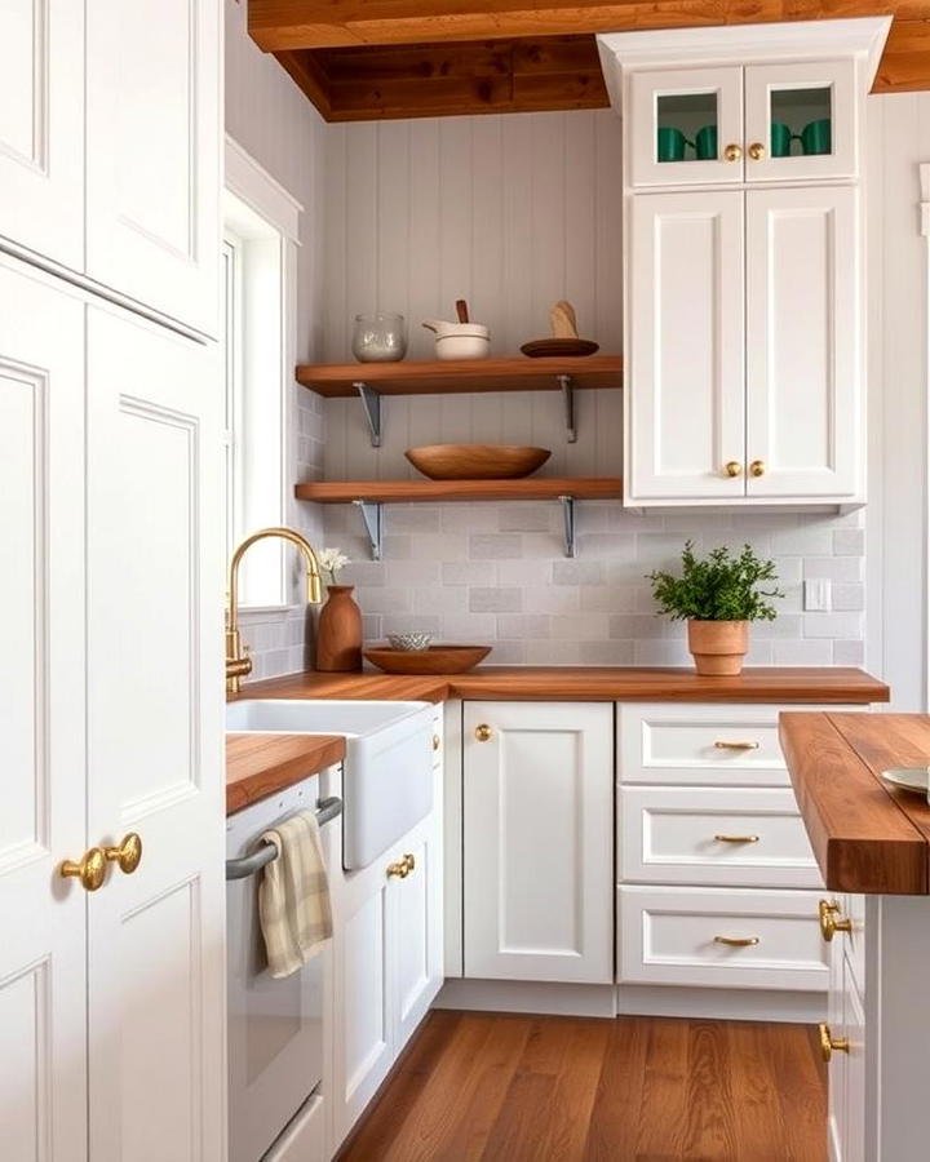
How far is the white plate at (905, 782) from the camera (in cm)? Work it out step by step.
Edge pixels: (882, 778), (929, 779)
Actual size ≈ 5.6 cm
Size in the image = √((929 - 882)² + (779 - 778)²) = 47 px
Focal length ≈ 1350 px
Depth = focal length · actual size / size in the image = 1350 · 5.6 / 47 = 160.9 cm
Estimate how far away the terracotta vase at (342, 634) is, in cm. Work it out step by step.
Edge pixels: (340, 584), (337, 673)
Actual size ≈ 26.8 cm
Size in the image = √((340 - 337)² + (673 - 584)²) = 89 px
Depth = focal length · actual size / size in the image = 1350 · 26.8 / 89 = 406.5 cm
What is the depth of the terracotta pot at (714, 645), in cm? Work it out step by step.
Edge pixels: (688, 647), (748, 647)
Actual size ≈ 16.8 cm
Size in the image = 748 - 688 = 60 px
Depth = focal length · actual size / size in the image = 1350 · 16.8 / 60 = 378.0 cm
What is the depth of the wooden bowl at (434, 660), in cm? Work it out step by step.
Edge pixels: (363, 655), (489, 655)
Actual size ≈ 36.0 cm
Size in the image = 489 - 363 = 126 px
Depth = focal length · actual size / size in the image = 1350 · 36.0 / 126 = 385.7 cm
